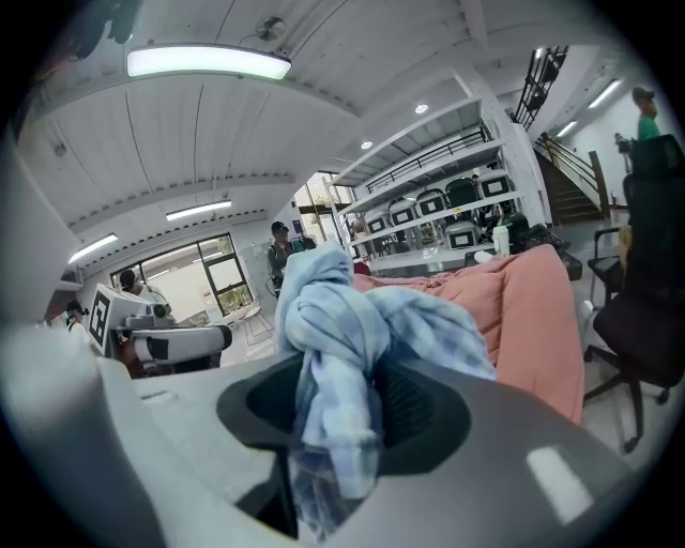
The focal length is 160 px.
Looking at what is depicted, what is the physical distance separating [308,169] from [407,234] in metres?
2.424

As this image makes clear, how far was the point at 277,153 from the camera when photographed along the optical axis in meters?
2.261

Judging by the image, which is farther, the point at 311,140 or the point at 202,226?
the point at 202,226

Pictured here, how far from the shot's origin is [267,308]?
3.788m

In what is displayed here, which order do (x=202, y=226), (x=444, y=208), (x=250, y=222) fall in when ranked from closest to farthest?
(x=444, y=208) < (x=202, y=226) < (x=250, y=222)

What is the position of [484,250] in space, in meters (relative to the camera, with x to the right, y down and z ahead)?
(1.262, -0.216, 1.179)

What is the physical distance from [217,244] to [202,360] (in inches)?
194.73

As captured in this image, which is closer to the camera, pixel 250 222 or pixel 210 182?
pixel 210 182

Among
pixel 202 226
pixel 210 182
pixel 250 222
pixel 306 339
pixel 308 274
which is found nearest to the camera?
pixel 306 339

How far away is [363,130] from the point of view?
2.136 metres

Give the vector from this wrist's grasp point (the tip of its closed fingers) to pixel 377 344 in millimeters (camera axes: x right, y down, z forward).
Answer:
(25, -15, -22)

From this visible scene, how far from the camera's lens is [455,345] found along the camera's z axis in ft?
0.291

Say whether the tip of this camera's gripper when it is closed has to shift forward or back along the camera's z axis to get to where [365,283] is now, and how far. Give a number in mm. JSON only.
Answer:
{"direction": "forward", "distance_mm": 494}

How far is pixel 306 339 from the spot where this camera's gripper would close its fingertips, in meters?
0.040

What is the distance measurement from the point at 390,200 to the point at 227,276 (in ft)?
14.219

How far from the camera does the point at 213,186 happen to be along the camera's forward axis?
209.1 cm

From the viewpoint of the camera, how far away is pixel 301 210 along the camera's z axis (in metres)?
4.967

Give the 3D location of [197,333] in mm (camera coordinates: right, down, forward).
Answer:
(-139, 55, 117)

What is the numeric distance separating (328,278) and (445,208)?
1.801m

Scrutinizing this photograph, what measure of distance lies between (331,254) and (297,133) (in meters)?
2.911

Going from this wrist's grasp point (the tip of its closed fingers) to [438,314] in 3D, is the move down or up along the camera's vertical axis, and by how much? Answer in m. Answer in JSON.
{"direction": "up", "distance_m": 0.028}

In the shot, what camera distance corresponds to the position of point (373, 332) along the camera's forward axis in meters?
0.086

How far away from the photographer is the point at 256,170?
2482 mm

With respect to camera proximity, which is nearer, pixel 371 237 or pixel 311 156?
pixel 371 237

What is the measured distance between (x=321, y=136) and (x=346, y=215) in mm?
1535

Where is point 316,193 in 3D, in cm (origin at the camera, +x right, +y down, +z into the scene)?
(-92.4, -272.4, 500.0)

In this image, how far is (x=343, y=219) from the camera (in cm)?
217.3
